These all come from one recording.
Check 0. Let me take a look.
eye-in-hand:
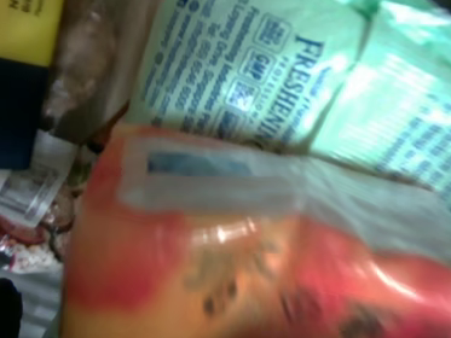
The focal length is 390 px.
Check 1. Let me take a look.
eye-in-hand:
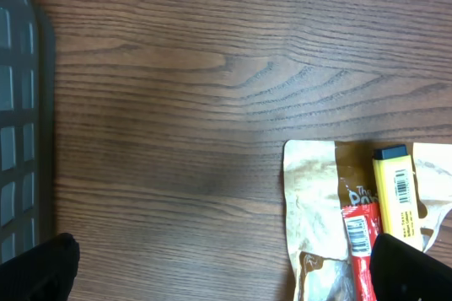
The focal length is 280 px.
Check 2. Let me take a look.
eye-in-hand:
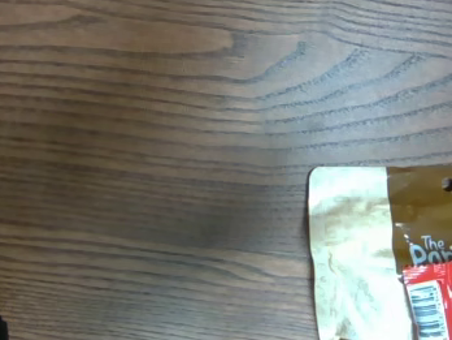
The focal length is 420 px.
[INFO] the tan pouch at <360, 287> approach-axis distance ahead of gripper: 11.4cm
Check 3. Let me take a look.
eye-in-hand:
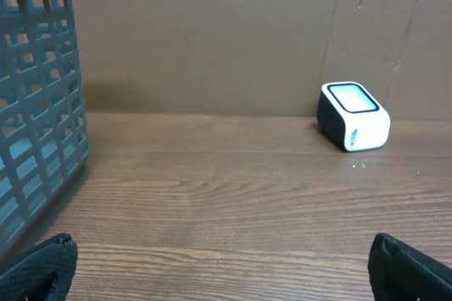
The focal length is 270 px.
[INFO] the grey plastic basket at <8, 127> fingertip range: 24.5cm
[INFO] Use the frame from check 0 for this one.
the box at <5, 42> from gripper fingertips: 9.0cm
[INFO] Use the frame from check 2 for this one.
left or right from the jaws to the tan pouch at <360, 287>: right
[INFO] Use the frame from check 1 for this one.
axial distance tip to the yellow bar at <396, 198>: 9.8cm
